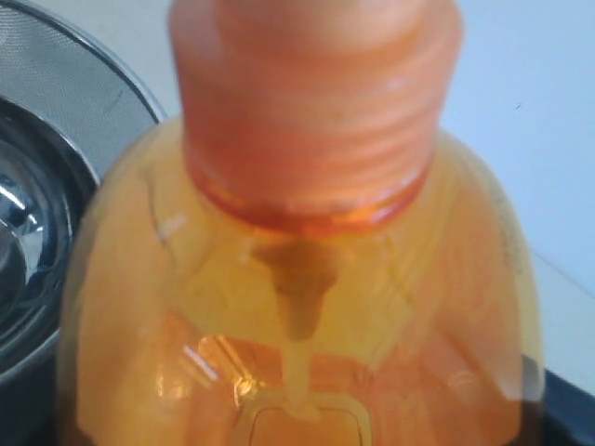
From the lens, the spot at pixel (x=533, y=38) is about 0.32 m away.
The distance from the camera to the spot at pixel (x=143, y=54) comes out to 0.34 m.
A string stretched from the spot at pixel (x=572, y=286) to the spot at pixel (x=533, y=38) would measure 0.22 m.
Of the spot at pixel (x=529, y=278) and the spot at pixel (x=548, y=96), the more remote from the camera is the spot at pixel (x=529, y=278).
